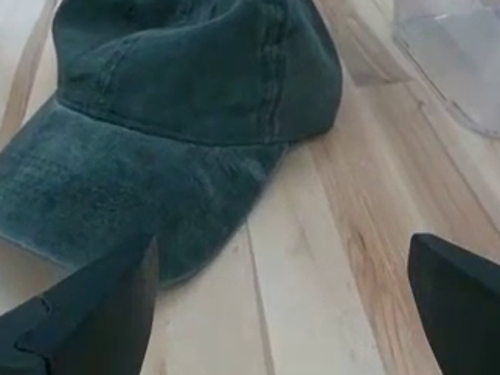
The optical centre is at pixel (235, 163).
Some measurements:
**Question:** Where does the brim lie, in mm, relative to the point between the gripper's closed fingertips? Use camera axes x right, y up, z backward.
**Answer:** -77, 9, -121

**Question:** In mm, how far is the hat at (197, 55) from the fingertips along x, y and z, given camera axes x right, y up, z backward? Positive values mean it lies in that axis's positive direction from the fingertips.
**Answer:** -30, 73, -141

